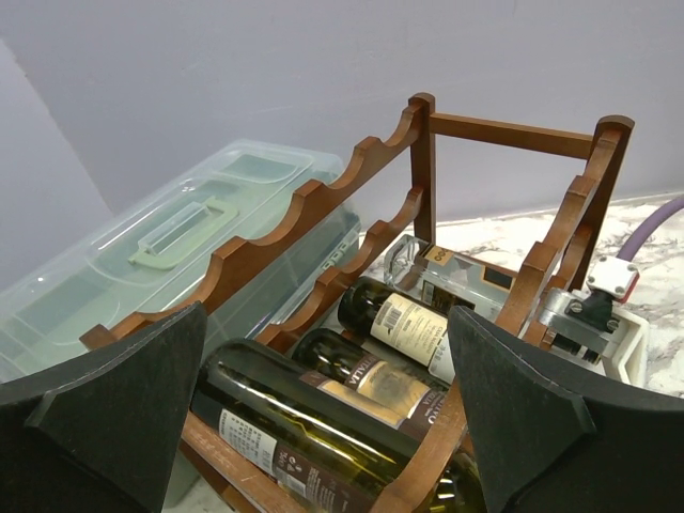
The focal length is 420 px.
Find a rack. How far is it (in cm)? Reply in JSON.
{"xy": [545, 253], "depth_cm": 27.4}
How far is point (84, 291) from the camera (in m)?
0.40
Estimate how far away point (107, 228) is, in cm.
46.6
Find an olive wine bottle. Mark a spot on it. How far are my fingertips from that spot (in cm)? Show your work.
Where the fingertips would meet: at (326, 314), depth ≈ 14.9 cm
Olive wine bottle: at (376, 310), depth ≈ 49.5 cm
Ahead = object depth - fingertip depth = 49.5 - 14.9 = 34.6 cm
Right of the fingertips ≈ 4.4 cm
Down from the fingertips ≈ 3.9 cm
Straight-line distance = sqrt(ahead^2 + right^2 + down^2) = sqrt(34.6^2 + 4.4^2 + 3.9^2) = 35.1 cm
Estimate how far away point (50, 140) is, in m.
0.58
